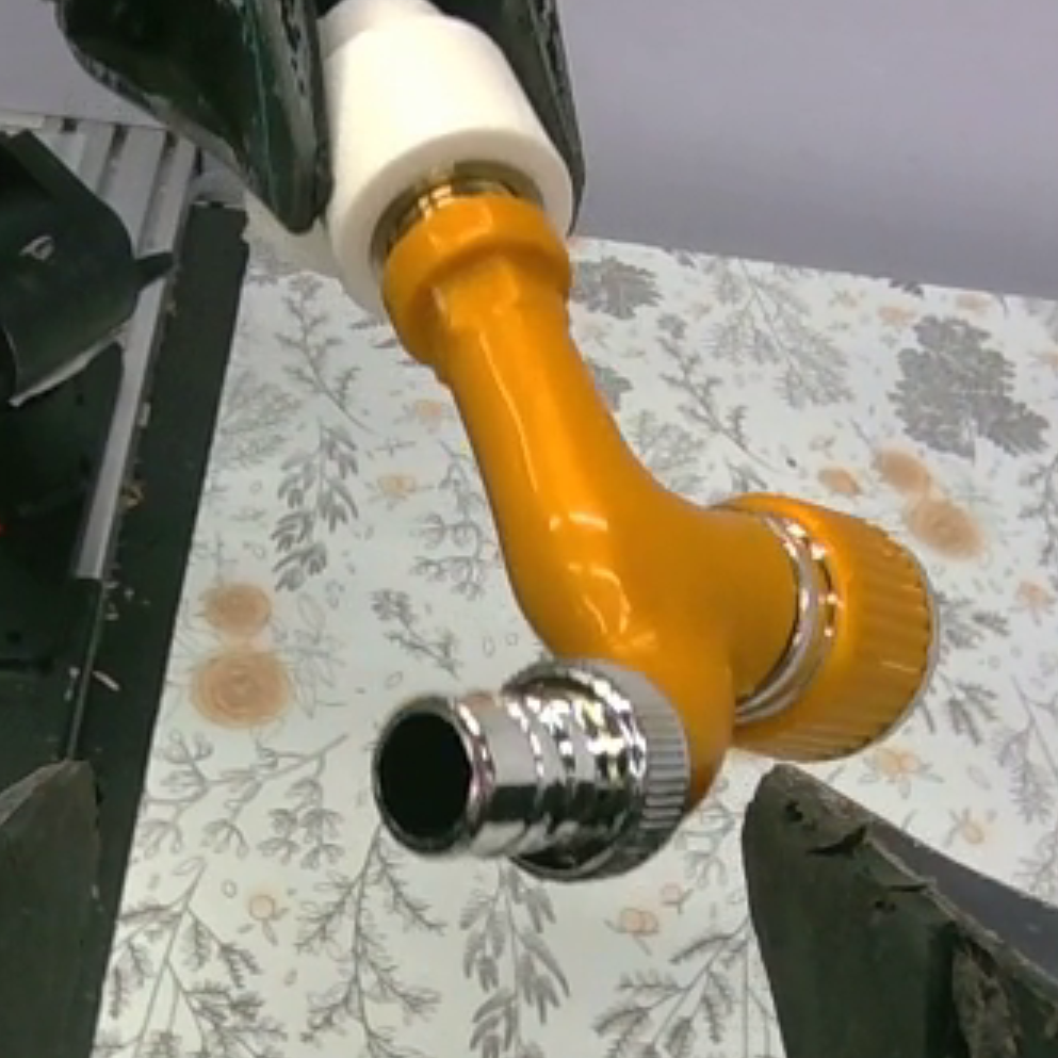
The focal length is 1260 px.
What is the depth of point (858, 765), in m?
0.510
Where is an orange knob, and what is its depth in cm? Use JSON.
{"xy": [848, 679], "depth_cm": 16.9}
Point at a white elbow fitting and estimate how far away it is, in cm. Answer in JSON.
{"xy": [429, 103], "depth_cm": 17.5}
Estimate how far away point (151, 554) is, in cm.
53.6
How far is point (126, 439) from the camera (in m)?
0.574
